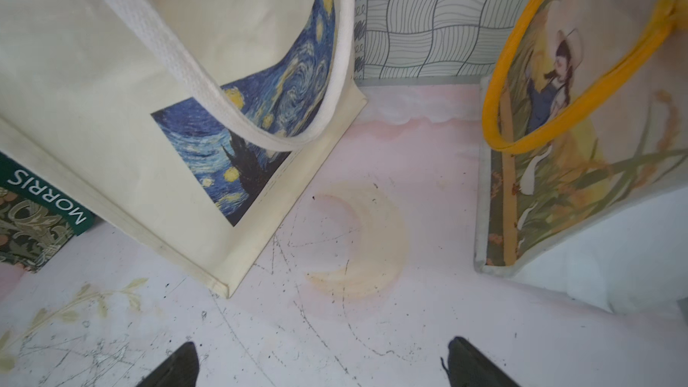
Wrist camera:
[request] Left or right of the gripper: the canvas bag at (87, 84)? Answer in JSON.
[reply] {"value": "left"}
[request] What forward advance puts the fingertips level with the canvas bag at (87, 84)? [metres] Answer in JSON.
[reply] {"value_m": 0.080}
